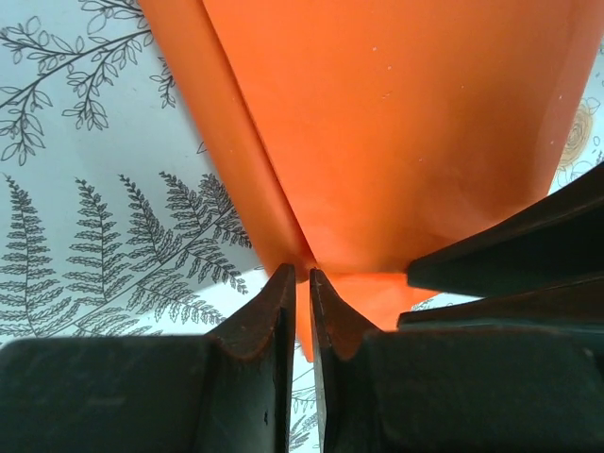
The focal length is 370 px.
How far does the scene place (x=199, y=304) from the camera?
15.1 cm

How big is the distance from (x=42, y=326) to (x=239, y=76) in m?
0.108

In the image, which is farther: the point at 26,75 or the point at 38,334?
the point at 38,334

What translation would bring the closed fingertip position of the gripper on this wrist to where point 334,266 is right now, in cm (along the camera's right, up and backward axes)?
(1.4, 0.2, -0.6)

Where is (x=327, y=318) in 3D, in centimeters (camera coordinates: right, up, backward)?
(0.7, -2.3, -9.1)

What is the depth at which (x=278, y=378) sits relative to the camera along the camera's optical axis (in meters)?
0.096

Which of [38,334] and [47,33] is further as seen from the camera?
[38,334]

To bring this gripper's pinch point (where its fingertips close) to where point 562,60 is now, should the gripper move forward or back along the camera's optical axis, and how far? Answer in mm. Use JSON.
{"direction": "forward", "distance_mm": 26}

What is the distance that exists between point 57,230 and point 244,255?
66mm

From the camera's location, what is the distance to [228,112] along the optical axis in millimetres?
122

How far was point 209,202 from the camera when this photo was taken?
13.8 centimetres

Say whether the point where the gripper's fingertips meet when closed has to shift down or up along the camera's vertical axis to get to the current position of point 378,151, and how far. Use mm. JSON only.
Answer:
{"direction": "up", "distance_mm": 50}

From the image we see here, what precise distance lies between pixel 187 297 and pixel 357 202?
7.9 centimetres

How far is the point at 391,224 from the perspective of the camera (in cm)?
16.1

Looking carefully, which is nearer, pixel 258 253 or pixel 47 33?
pixel 47 33

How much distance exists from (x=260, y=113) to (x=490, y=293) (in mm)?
120

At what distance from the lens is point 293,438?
0.205m

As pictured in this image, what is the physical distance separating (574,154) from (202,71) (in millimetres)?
242

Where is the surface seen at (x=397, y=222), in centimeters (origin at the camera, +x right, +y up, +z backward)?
(4.4, 0.2, -16.2)

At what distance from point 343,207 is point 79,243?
96 millimetres

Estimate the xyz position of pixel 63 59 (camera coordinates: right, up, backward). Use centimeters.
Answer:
(-6.7, 4.8, -10.5)

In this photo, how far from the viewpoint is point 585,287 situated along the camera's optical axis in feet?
0.341

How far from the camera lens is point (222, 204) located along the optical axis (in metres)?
0.141

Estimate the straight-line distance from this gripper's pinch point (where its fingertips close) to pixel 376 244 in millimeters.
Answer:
36

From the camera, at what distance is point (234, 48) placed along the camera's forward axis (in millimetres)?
116
